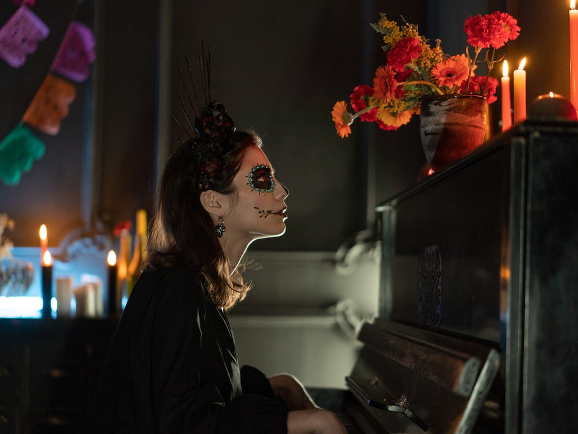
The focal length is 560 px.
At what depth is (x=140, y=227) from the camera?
2932mm

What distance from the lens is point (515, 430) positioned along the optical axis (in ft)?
3.11

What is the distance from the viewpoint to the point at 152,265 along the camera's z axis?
1.51m

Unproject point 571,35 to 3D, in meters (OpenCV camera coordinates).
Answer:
(0.65, -0.41, 1.28)

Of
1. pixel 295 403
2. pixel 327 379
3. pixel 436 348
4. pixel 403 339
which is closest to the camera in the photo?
pixel 436 348

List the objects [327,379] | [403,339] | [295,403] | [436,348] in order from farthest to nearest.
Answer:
[327,379] → [295,403] → [403,339] → [436,348]

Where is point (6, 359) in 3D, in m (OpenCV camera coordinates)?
(-1.25, 0.63, 2.44)

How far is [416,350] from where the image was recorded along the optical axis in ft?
4.37

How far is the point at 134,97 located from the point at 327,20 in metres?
1.16

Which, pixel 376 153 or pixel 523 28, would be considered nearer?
pixel 523 28

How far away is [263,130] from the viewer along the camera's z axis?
3083mm

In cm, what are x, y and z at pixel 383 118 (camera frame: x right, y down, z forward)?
(28, -30, 167)

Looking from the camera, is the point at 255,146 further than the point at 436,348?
Yes

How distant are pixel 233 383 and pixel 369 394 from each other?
0.37 metres

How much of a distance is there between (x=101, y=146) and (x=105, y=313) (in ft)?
3.06

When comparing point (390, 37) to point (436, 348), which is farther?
point (390, 37)

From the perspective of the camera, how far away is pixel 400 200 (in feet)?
6.07

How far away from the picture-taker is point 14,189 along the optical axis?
3.04 meters

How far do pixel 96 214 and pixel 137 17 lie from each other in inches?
44.0

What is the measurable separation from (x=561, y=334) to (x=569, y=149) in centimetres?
32

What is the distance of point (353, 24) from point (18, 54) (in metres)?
1.87

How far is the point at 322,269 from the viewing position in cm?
304

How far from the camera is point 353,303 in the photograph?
302 cm
